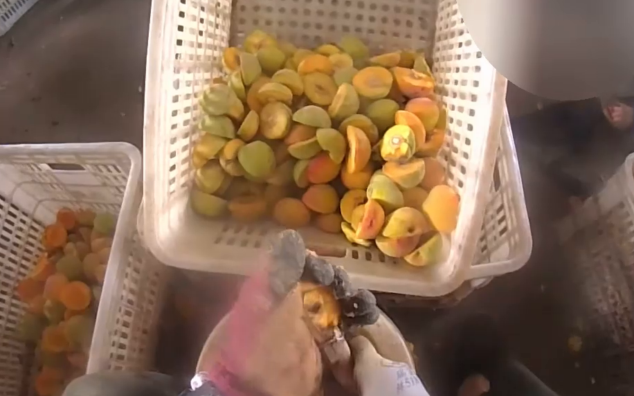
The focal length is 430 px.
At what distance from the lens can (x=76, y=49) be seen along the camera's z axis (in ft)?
3.29

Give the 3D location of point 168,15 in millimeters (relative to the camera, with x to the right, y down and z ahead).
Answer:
(-146, -188, 387)

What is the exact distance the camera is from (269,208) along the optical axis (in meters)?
0.57

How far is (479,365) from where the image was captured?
65.3 cm

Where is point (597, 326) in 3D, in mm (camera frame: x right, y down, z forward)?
(543, 228, 659)

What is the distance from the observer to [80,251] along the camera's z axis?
0.72 meters

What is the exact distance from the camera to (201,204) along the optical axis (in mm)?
542

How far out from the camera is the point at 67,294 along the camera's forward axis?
634 mm

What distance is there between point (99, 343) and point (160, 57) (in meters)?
0.34

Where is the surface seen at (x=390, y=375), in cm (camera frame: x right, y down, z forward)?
(5.3, 12.0, 27.2)

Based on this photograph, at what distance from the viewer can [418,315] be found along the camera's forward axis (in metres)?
0.75

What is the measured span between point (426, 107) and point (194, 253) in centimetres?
33.4

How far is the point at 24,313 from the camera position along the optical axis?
2.198 feet

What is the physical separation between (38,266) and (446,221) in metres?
0.74

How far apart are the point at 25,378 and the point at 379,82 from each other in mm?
876

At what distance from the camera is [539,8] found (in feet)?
3.36
